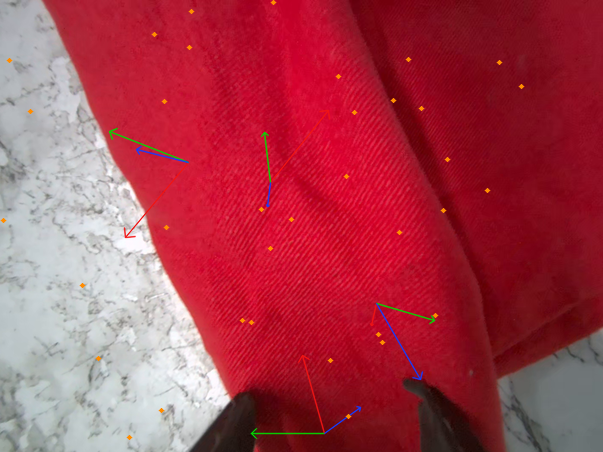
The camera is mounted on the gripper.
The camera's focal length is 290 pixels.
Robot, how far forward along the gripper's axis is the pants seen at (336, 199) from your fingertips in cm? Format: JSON {"result_cm": 2.3}
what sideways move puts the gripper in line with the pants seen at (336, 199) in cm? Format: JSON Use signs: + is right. {"right_cm": -0.1}
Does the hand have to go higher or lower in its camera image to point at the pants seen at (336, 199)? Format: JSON {"result": "up"}
